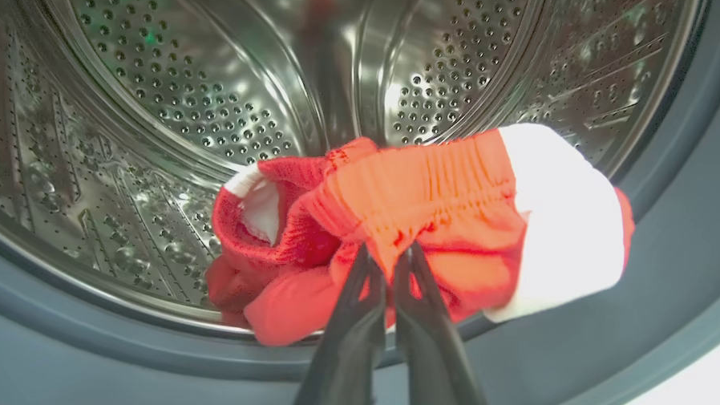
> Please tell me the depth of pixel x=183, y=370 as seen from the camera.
8.5 inches.
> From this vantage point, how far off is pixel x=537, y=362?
6.1 inches.
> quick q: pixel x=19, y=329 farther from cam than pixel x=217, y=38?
No.
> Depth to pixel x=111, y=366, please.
8.1 inches.
